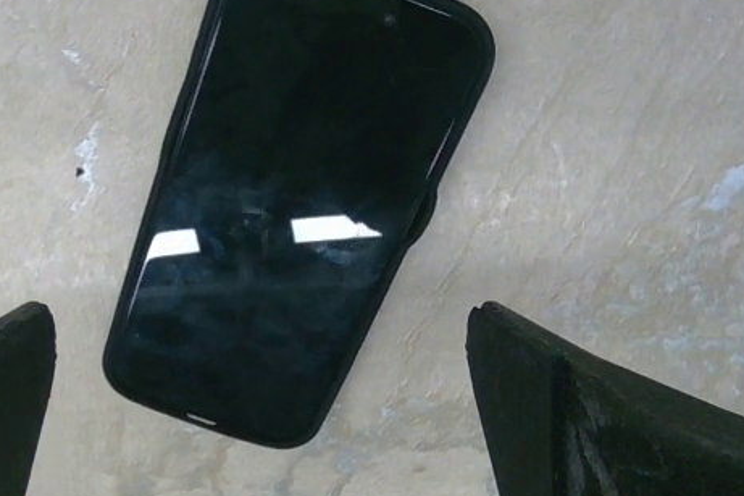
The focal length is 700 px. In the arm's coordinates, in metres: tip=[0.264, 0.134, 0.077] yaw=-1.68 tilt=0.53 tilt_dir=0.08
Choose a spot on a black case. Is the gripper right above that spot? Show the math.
Black case: pixel (297, 186)
Going straight down, the gripper lands at: (284, 226)
Error right in the picture ≈ 0.004 m
Error up in the picture ≈ 0.012 m
Picture right, in the arm's axes = (cos(yaw), sin(yaw)) = (cos(-1.68), sin(-1.68)) = (-0.109, -0.994)
Picture up, in the arm's axes = (-sin(yaw), cos(yaw)) = (0.994, -0.109)
Move = error right * picture right + error up * picture up = 0.004 * (-0.109, -0.994) + 0.012 * (0.994, -0.109) = (0.011, -0.005) m
Target = tip + move = (0.264, 0.134) + (0.011, -0.005) = (0.275, 0.129) m
Length of the move = sqrt(0.011^2 + (-0.005)^2) = 0.012 m
Lined up (within 0.02 m)? 0.012 < 0.02, so yes
